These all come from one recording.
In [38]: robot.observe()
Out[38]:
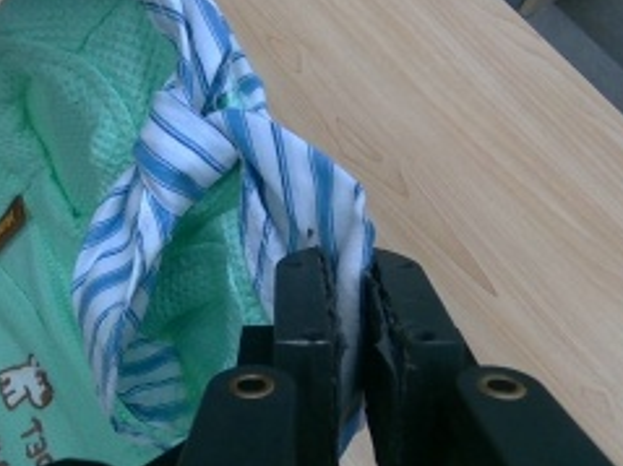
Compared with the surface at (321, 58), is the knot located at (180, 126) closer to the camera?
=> yes
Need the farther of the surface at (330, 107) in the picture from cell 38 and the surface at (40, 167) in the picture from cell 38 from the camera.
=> It would be the surface at (330, 107) in the picture from cell 38.
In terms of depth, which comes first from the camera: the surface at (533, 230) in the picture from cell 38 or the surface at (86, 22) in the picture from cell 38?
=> Should be the surface at (86, 22) in the picture from cell 38.
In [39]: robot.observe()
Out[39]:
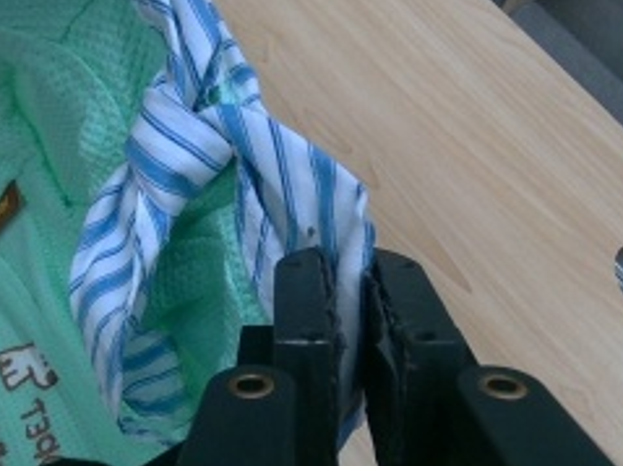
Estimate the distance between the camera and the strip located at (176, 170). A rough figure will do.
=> It's about 9 cm away.
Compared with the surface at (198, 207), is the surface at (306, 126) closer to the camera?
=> no
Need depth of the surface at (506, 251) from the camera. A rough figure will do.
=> It's about 30 cm away.
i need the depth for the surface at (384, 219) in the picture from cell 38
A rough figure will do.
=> That's 30 cm.
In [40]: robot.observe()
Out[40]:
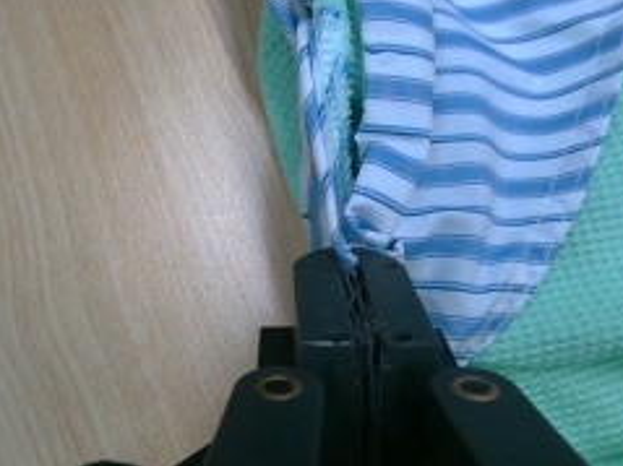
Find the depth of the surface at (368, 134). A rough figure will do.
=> It's roughly 10 cm from the lens.
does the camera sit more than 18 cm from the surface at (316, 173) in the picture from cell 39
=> no
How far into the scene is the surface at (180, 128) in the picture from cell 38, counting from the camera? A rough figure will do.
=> It's 9 cm away.
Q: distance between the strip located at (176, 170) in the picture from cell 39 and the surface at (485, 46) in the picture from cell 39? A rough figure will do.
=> It's about 34 cm.
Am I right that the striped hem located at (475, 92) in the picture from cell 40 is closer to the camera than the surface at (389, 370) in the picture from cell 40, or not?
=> no
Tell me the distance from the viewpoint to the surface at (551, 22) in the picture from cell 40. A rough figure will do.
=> 15 cm from the camera.
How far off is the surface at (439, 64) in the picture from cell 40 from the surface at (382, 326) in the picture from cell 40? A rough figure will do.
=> roughly 7 cm
